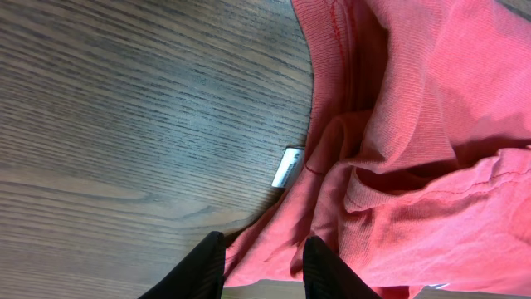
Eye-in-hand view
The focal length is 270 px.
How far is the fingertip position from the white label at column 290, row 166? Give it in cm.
7.2 cm.
